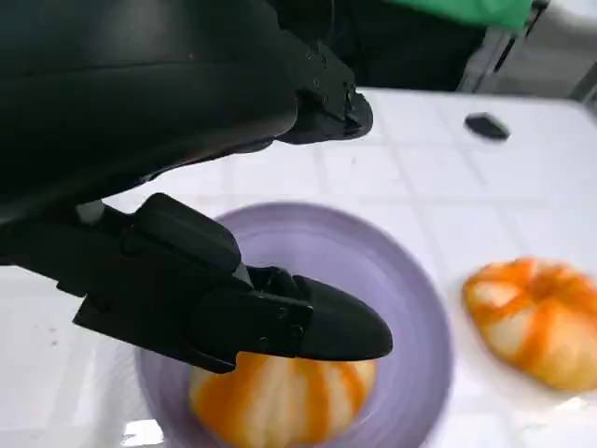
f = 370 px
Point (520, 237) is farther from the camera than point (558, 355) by 0.114 m.
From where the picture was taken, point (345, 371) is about 0.195 m away.
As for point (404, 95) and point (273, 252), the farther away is point (404, 95).
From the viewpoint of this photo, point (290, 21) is 0.554 m away.
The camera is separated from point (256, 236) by 0.282 m.
